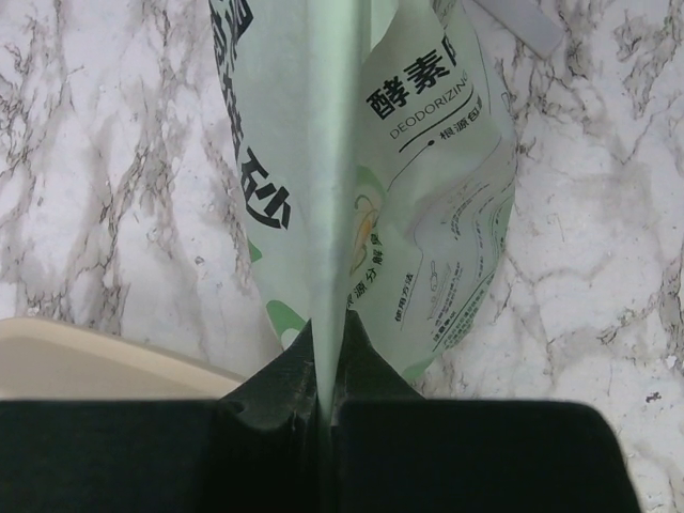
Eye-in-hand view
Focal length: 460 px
Input: Estimate how far from the lens the spot at pixel (87,77) is. (in millimeters) Tell me briefly.
Output: Estimated at 391mm.
Input: Distance between the spot at pixel (87,77) and the spot at pixel (621,408) please
(in millimeters) Answer in a sentence.
Output: It's about 475mm.
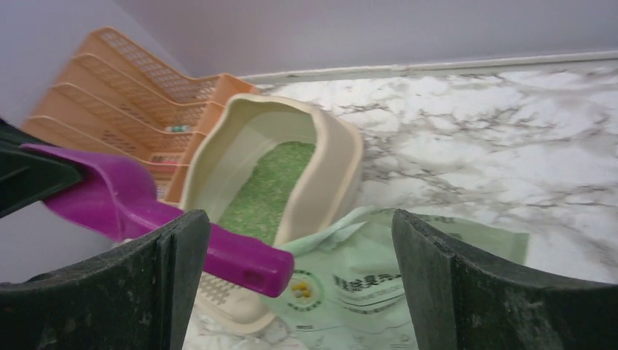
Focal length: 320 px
Input: Estimate how far from the lens the spot at pixel (30,57) is. (in millimeters) Tell me briefly.
Output: Estimated at 642mm.
Input: Distance between the spot at pixel (43,164) and the spot at pixel (422,112) please
(in millimeters) Answer in a sentence.
Output: It's about 523mm.
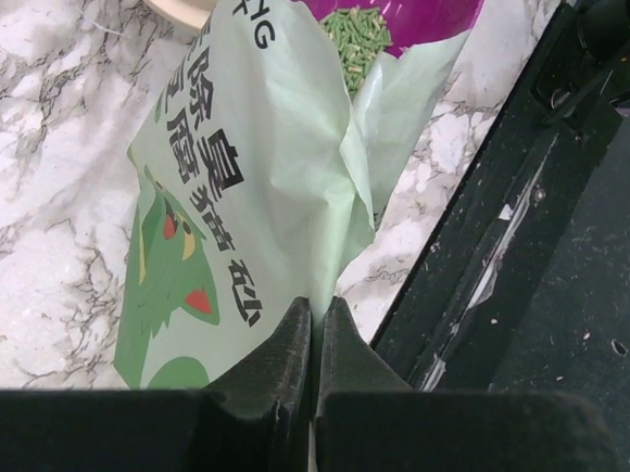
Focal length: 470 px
Input: Estimate how far from the lens the spot at pixel (208,94) is. (in millimeters) Tell me briefly.
Output: Estimated at 172mm.
Input: Distance between the spot at pixel (136,38) and the spot at pixel (550,3) please
(in millimeters) Answer in a sentence.
Output: It's about 398mm.
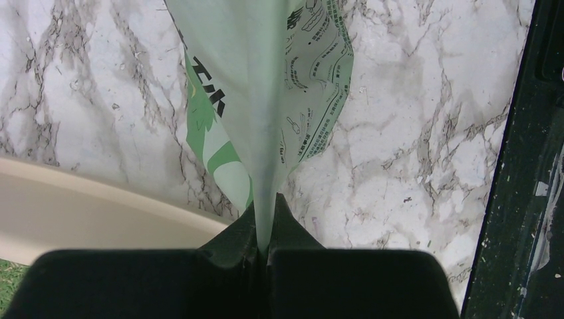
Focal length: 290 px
Input: Estimate how far from the lens the spot at pixel (82,14) is. (in millimeters) Tell me briefly.
Output: Estimated at 283mm.
Input: Distance between the spot at pixel (237,54) and the spot at pixel (82,14) please
(in millimeters) Answer in a sentence.
Output: It's about 274mm.
